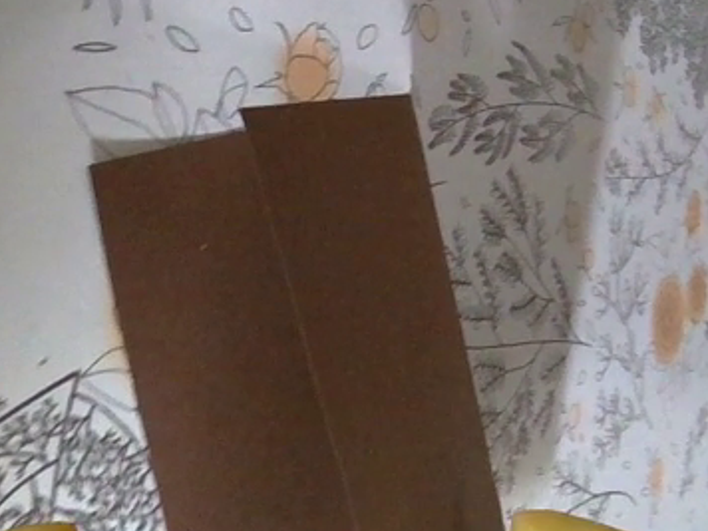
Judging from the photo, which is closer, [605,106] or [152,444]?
[152,444]

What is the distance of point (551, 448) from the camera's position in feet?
0.86

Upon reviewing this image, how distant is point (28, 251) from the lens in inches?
4.62

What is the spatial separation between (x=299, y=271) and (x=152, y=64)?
0.05m

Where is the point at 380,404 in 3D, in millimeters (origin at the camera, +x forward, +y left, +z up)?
(121, -4, -22)

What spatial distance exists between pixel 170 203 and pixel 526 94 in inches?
5.95

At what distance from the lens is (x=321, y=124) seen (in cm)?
11.9

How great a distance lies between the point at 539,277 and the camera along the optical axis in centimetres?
25.2

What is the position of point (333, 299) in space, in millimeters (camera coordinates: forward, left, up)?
(116, 3, -5)

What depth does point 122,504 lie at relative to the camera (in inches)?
5.21

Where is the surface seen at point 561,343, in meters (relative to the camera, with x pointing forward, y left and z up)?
(0.267, -0.069, -0.026)

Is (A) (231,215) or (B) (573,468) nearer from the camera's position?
(A) (231,215)

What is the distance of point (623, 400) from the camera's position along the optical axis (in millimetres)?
312

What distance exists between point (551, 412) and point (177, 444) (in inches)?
6.40

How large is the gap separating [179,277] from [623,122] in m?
0.23

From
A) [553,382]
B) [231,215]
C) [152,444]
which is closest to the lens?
[231,215]

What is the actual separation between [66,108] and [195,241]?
3.1 cm

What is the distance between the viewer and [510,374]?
239mm

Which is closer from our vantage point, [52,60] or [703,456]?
[52,60]

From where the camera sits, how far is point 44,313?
0.392 feet

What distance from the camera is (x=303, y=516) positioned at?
0.394ft

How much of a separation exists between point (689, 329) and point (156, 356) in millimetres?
305

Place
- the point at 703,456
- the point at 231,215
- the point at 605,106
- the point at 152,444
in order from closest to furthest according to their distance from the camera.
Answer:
the point at 231,215 < the point at 152,444 < the point at 605,106 < the point at 703,456
